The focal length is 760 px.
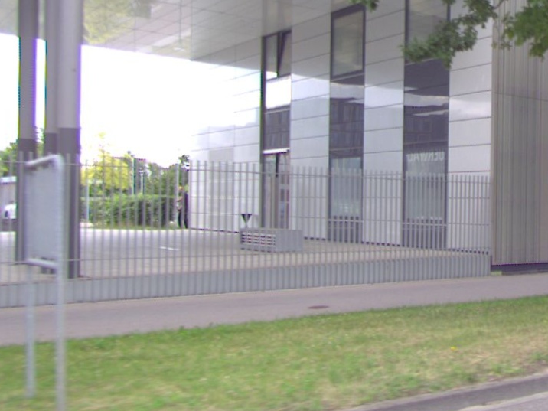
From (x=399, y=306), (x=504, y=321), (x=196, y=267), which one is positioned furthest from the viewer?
(x=196, y=267)

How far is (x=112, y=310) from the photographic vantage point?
38.9 feet

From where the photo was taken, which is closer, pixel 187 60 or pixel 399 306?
pixel 399 306

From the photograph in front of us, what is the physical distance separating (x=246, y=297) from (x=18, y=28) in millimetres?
6735

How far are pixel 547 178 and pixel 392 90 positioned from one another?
4.95 meters

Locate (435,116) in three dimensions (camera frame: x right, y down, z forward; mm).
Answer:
(4054, -2168, 18866)

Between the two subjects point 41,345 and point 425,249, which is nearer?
point 41,345

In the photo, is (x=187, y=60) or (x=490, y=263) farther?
(x=187, y=60)

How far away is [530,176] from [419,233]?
3.29 m

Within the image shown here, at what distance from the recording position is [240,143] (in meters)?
28.4

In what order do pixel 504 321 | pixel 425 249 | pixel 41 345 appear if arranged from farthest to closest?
1. pixel 425 249
2. pixel 504 321
3. pixel 41 345

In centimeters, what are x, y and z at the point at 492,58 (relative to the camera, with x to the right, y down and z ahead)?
(502, -330, 1699)

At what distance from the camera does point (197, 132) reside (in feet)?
104

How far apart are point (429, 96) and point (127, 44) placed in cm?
1460

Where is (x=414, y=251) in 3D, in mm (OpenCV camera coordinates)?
(3277, 1038, 17544)

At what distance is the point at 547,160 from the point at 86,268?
10.7 metres

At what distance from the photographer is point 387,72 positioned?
20.6 m

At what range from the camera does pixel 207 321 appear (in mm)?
10977

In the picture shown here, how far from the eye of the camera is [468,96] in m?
17.7

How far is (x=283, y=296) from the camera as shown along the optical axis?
43.6 feet

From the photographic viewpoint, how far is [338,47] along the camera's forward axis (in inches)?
896

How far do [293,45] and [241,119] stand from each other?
421 centimetres

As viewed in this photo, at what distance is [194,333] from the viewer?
31.7 feet
